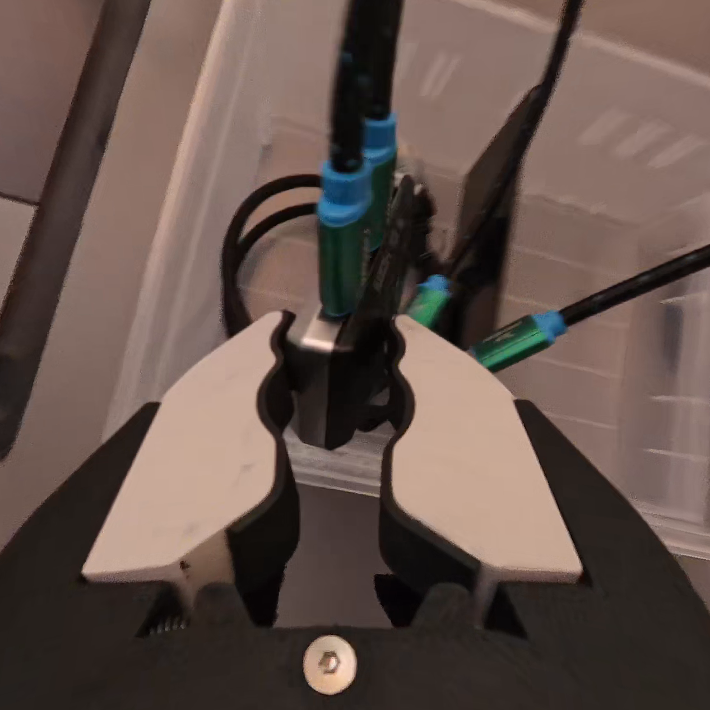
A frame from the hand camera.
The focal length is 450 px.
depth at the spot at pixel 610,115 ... 237 mm
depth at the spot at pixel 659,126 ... 239 mm
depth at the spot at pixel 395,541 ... 74 mm
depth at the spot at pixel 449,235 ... 291 mm
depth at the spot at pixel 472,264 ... 241 mm
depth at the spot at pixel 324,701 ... 47 mm
